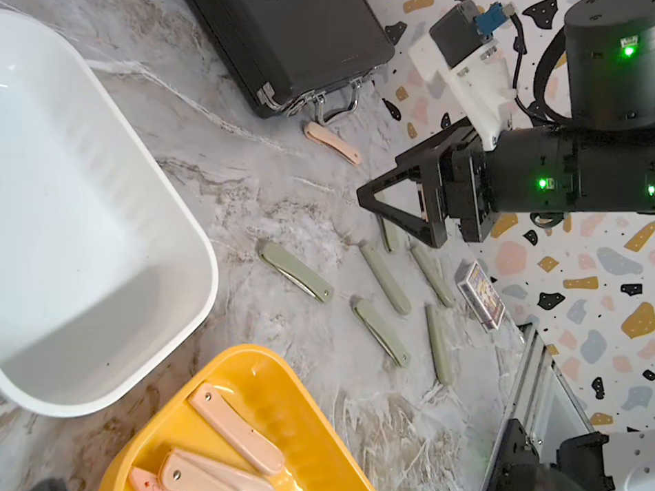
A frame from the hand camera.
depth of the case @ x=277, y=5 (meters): 0.521
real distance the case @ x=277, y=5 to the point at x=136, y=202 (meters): 0.295
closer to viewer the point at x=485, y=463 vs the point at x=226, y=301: point at x=226, y=301
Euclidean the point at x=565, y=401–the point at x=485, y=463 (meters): 0.287
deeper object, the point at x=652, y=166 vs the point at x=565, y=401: point at x=565, y=401
